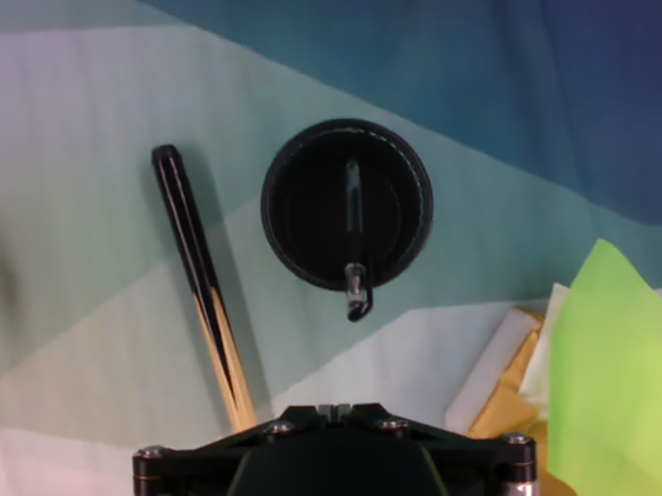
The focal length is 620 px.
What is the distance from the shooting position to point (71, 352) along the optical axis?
0.416m

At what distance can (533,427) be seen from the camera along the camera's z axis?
14.20 inches

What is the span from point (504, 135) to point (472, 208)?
54mm

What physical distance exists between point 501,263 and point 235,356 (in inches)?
7.41

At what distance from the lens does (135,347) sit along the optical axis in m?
0.417

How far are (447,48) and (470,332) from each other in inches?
7.57

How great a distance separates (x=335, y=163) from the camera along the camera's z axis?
1.333ft

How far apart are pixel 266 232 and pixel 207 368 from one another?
0.137m

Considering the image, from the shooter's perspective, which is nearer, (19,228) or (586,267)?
(586,267)

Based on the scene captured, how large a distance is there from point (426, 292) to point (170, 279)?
172mm

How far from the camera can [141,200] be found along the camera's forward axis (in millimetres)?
418

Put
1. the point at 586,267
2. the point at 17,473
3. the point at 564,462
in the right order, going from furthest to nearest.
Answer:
the point at 17,473, the point at 586,267, the point at 564,462

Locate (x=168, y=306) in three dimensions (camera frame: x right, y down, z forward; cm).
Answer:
(-10.8, 3.9, 41.8)

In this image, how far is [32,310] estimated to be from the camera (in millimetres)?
417

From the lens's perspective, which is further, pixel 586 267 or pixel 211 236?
pixel 211 236

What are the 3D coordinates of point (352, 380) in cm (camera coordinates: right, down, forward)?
(1.4, 9.0, 41.8)

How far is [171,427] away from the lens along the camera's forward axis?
0.416m

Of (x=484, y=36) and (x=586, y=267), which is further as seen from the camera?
(x=484, y=36)

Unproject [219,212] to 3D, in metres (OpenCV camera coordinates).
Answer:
(-0.074, -0.024, 0.419)

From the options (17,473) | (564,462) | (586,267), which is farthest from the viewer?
(17,473)

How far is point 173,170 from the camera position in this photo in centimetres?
40.3

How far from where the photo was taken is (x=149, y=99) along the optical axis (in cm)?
41.9

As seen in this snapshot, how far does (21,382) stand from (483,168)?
339 millimetres
